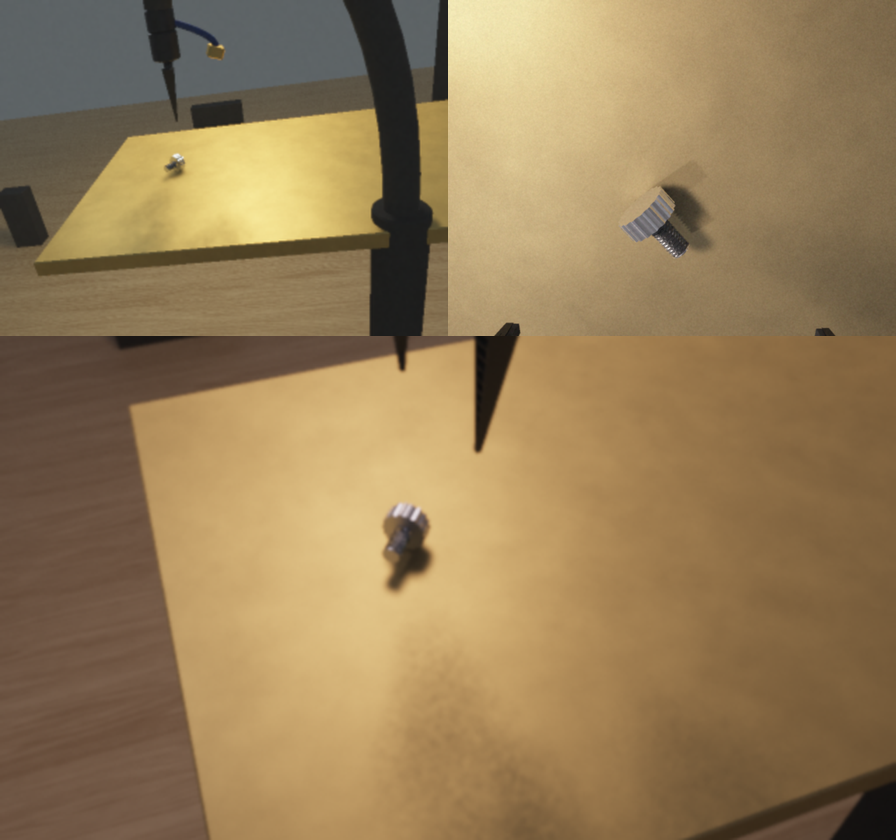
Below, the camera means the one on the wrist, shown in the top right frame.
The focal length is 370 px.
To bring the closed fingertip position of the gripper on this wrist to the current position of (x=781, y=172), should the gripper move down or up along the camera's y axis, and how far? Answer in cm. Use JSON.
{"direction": "up", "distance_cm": 5.3}

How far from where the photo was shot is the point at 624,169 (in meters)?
0.263

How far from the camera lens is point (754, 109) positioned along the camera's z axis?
24.4 centimetres

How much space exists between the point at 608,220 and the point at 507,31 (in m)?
0.144

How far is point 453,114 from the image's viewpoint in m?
0.255

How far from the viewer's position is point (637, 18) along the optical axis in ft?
0.747

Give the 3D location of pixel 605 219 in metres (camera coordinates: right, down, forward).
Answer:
(-0.050, 0.039, 0.277)

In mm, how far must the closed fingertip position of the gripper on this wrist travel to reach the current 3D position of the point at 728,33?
175

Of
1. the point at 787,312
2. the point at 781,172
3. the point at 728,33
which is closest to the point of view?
the point at 728,33

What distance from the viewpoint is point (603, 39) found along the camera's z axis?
0.765 ft

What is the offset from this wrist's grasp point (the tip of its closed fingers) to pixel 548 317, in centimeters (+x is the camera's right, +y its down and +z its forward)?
(-10.2, 6.9, 18.3)

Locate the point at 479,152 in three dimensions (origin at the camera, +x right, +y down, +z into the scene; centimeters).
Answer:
(-13.7, -1.1, 26.3)

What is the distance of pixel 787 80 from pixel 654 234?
0.133 m

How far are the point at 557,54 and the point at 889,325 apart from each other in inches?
12.78

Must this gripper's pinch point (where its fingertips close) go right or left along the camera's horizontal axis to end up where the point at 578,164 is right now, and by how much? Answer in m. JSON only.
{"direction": "left", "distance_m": 0.064}

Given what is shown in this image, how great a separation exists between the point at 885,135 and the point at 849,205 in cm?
5.4

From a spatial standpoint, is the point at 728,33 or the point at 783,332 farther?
the point at 783,332

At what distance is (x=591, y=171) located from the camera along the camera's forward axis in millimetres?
264

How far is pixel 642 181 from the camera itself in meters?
0.265

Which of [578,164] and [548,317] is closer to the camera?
[578,164]

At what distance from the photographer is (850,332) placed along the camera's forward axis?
30.3 centimetres

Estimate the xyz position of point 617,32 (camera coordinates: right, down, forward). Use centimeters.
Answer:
(-3.4, -8.4, 23.1)

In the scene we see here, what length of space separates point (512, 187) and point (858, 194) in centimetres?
24.9

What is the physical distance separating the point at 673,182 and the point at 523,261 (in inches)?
5.42

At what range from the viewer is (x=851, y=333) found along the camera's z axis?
0.303m

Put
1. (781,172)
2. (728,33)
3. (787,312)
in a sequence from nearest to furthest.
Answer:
(728,33) < (781,172) < (787,312)

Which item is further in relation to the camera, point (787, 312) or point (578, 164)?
point (787, 312)
